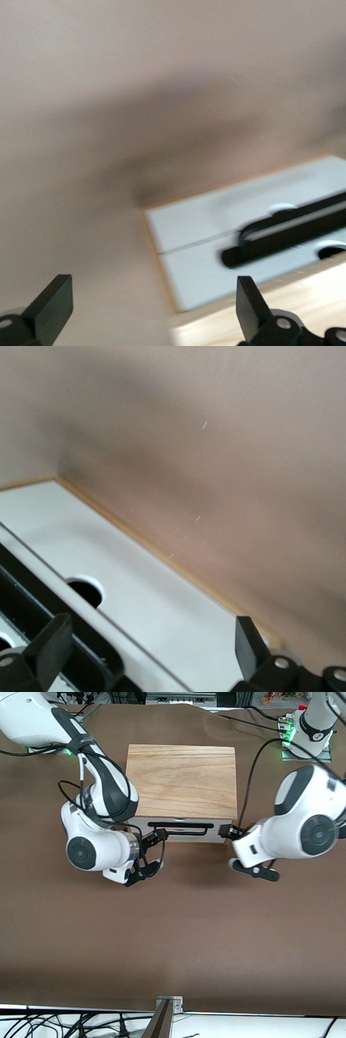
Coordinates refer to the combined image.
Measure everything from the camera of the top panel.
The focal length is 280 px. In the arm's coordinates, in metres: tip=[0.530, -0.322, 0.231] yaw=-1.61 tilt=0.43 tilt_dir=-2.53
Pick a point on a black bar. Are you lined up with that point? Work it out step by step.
Black bar: at (304, 225)
Going straight down, the gripper lands at: (117, 153)
Error right in the picture: about 0.180 m
Error up in the picture: about -0.049 m
Picture right, in the arm's axes = (cos(yaw), sin(yaw)) = (cos(-1.61), sin(-1.61)) = (-0.039, -0.999)
Picture up, in the arm's axes = (-sin(yaw), cos(yaw)) = (0.999, -0.039)
Move = error right * picture right + error up * picture up = 0.180 * (-0.039, -0.999) + (-0.049) * (0.999, -0.039) = (-0.056, -0.178) m
Target = tip + move = (0.530, -0.322) + (-0.056, -0.178) = (0.474, -0.500) m
Length of the move = sqrt((-0.056)^2 + (-0.178)^2) = 0.187 m
Lined up (within 0.02 m)? 0.187 >= 0.02, so no
